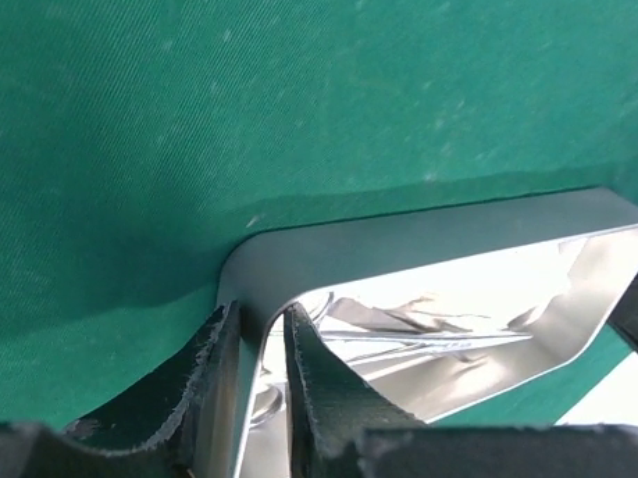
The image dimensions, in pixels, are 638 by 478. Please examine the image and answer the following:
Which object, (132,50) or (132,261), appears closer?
(132,50)

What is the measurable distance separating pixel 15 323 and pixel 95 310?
0.74 inches

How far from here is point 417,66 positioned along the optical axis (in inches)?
5.87

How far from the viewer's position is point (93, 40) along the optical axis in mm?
100

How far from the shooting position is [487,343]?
0.867 ft

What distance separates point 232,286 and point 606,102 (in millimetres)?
163

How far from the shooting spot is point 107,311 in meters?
0.14

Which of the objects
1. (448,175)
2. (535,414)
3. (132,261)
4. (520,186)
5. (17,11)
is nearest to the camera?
(17,11)

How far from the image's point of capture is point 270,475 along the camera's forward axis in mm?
196

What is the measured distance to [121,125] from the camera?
11.3cm

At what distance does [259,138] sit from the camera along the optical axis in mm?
135

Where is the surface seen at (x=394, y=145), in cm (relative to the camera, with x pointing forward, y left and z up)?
(16.2, -2.2, 2.8)

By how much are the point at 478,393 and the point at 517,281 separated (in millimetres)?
55

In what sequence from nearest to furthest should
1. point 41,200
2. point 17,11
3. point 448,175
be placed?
point 17,11 → point 41,200 → point 448,175

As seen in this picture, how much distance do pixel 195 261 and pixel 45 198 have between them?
0.04 metres

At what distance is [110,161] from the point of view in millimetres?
116

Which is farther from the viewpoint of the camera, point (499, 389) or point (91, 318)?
point (499, 389)

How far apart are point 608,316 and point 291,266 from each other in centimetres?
20.5

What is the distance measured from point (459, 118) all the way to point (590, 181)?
4.10 inches

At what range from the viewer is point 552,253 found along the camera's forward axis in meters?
0.25

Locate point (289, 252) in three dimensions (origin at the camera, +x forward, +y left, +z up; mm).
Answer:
(149, 8, -4)

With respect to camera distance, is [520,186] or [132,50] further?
[520,186]

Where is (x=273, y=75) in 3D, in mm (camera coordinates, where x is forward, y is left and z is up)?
(126, 11, 39)
